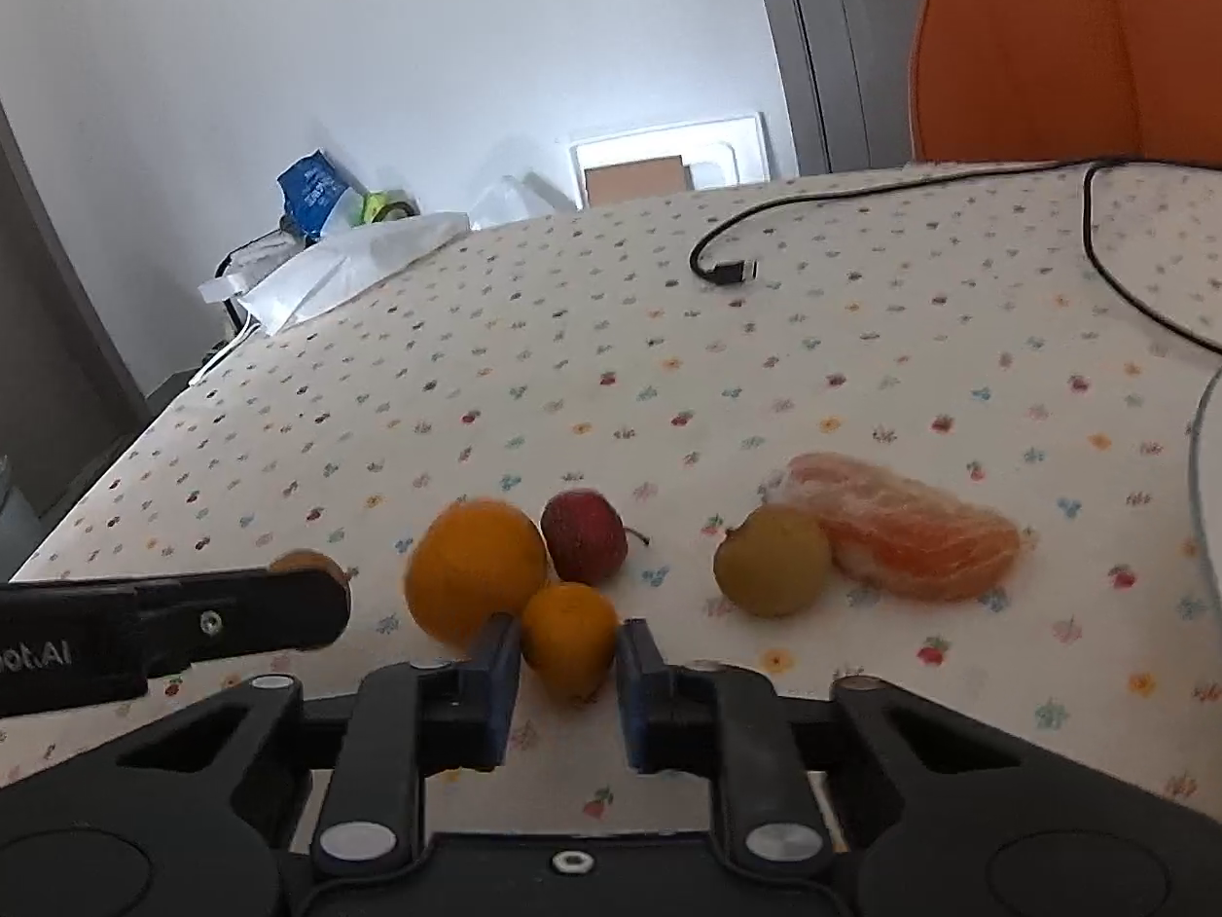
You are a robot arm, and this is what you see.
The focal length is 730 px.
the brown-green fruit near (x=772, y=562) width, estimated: 3 centimeters
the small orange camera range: 13 centimeters
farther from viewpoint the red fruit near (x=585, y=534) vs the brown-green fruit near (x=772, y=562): The red fruit
